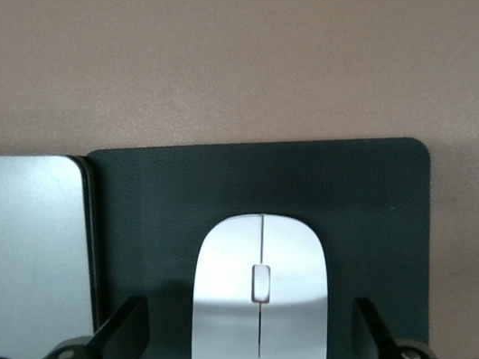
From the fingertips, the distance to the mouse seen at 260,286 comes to 0.9 inches.
